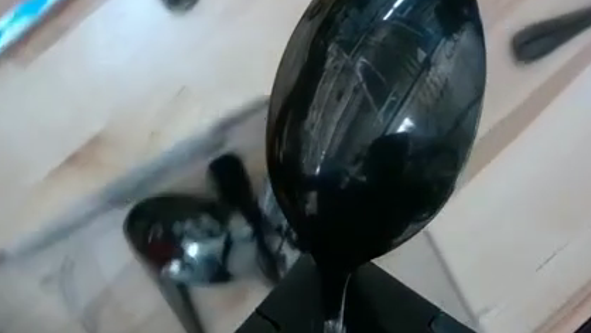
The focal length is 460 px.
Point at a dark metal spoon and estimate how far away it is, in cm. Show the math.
Position in the image: (376, 105)
Endpoints: (267, 140), (435, 214)
Size in pixels = √((435 - 267)² + (214 - 140)²) = 184 px
True size ≈ 3.8 cm
Depth = focal length × true size / size in pixels = 460 × 3.8 / 184 = 9.5 cm
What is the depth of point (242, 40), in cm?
23.4
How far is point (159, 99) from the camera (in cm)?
23.1
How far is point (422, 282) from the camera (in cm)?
27.1
